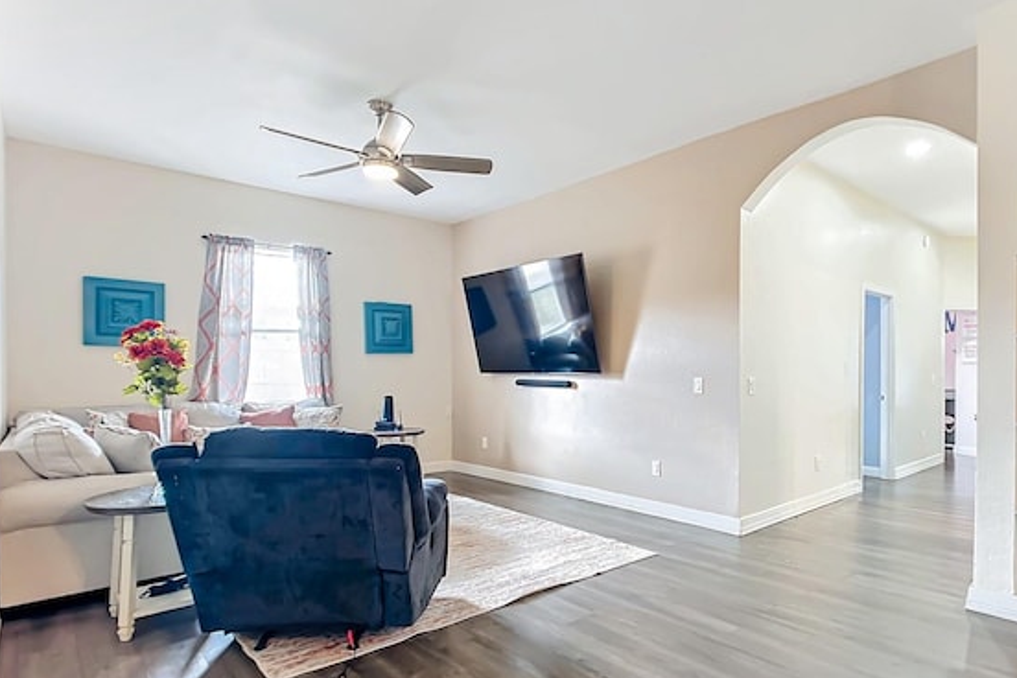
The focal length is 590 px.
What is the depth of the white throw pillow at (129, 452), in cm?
339.6
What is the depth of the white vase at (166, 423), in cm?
307.4
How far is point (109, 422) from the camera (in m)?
4.406
